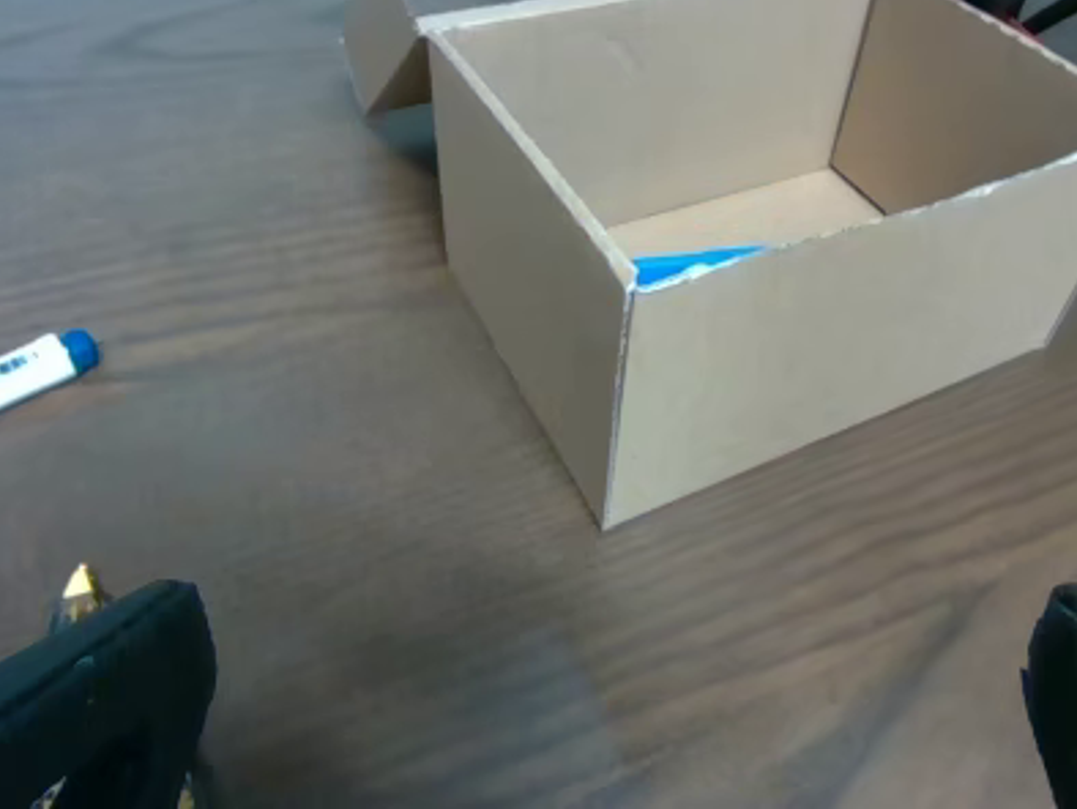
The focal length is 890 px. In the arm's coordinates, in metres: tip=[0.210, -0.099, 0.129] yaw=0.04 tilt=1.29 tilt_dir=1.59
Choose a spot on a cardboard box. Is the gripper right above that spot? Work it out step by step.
Cardboard box: pixel (774, 102)
Going straight down, the gripper lands: below the picture
Gap right in the picture ~ 0.075 m
Gap up in the picture ~ 0.294 m
Picture right, in the arm's axes = (cos(yaw), sin(yaw)) = (cos(0.04), sin(0.04)) = (0.999, 0.040)
Picture up, in the arm's axes = (-sin(yaw), cos(yaw)) = (-0.040, 0.999)
Move = gap right * picture right + gap up * picture up = 0.075 * (0.999, 0.040) + 0.294 * (-0.040, 0.999) = (0.063, 0.297) m
New position = tip + move = (0.210, -0.099) + (0.063, 0.297) = (0.273, 0.198) m
Distance to move = sqrt(0.063**2 + 0.297**2) = 0.304 m
Lined up (within 0.02 m)? 0.304 >= 0.02, so no
